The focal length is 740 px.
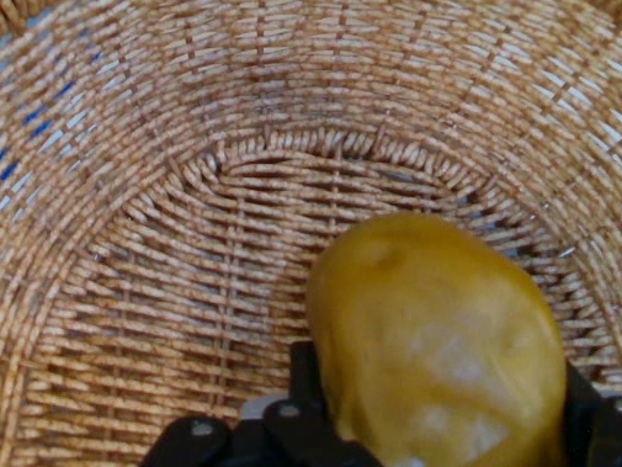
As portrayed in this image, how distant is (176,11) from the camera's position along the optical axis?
8.04 inches

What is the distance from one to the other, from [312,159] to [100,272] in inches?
2.86

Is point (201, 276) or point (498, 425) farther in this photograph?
point (201, 276)

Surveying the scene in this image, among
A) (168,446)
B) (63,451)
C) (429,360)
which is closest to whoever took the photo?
(168,446)

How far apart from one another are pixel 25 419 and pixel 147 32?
11.1 centimetres

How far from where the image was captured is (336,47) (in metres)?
0.22

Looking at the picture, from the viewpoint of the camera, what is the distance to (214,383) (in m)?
0.21

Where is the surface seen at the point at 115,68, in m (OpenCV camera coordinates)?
(-0.054, -0.046, 0.206)

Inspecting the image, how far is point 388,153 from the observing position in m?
0.23

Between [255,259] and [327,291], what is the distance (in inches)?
2.37

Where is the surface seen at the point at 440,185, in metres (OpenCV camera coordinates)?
(0.040, -0.015, 0.233)

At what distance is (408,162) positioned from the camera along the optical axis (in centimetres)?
23.4

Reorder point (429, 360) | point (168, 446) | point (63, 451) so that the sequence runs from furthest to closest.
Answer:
point (63, 451) > point (429, 360) > point (168, 446)

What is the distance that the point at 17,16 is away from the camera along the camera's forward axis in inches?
7.05

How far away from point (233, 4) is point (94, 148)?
0.06 metres

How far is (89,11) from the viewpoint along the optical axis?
191mm

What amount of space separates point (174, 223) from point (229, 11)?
6.3 centimetres

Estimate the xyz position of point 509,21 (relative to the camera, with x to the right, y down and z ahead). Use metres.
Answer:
(0.055, -0.059, 0.211)

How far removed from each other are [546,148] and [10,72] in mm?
151

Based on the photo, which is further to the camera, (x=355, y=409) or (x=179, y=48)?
(x=179, y=48)

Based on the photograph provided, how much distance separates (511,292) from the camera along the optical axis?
15.6 cm

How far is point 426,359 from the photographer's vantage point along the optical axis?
0.15 meters

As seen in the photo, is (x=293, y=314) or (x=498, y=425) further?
(x=293, y=314)
